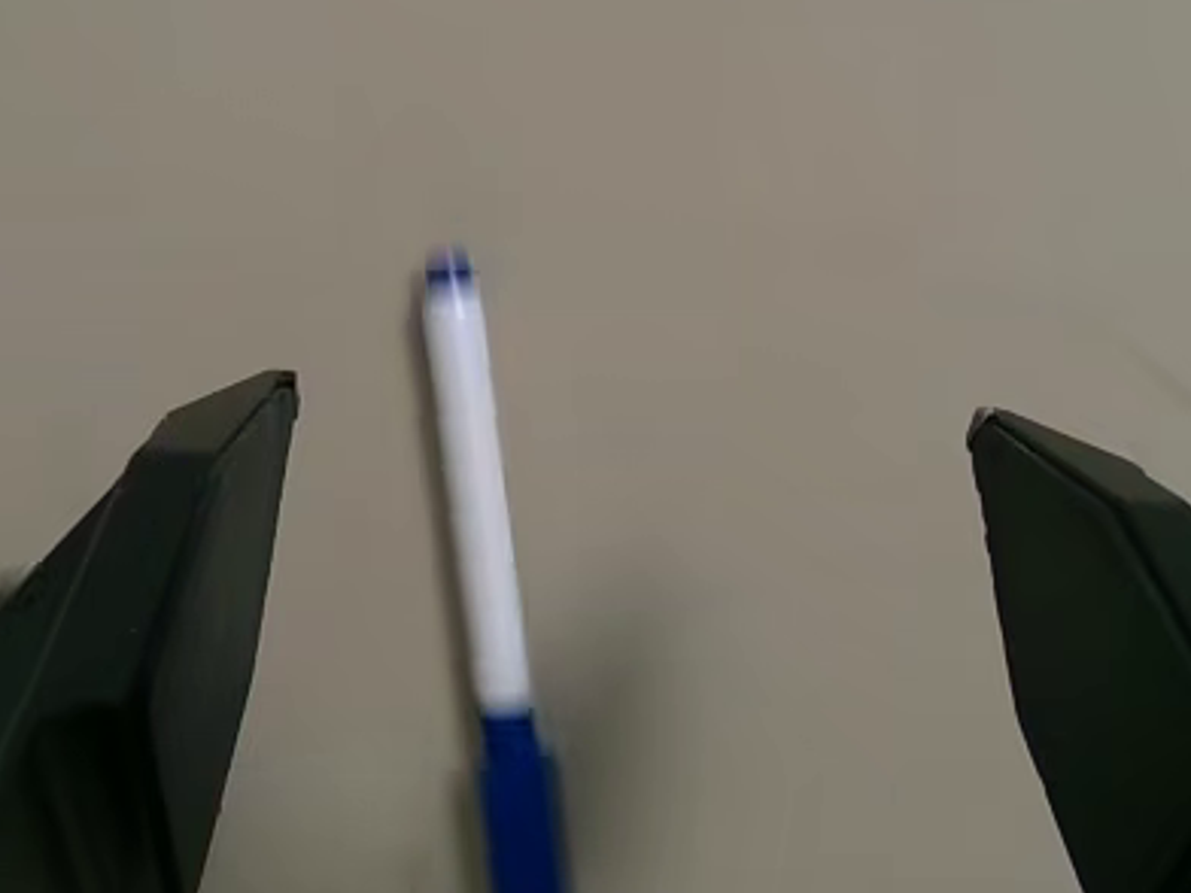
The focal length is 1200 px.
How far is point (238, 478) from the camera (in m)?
0.101
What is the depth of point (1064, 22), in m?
0.183
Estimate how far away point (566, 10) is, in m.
0.194
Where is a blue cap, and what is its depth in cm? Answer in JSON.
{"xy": [518, 776], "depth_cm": 18.7}
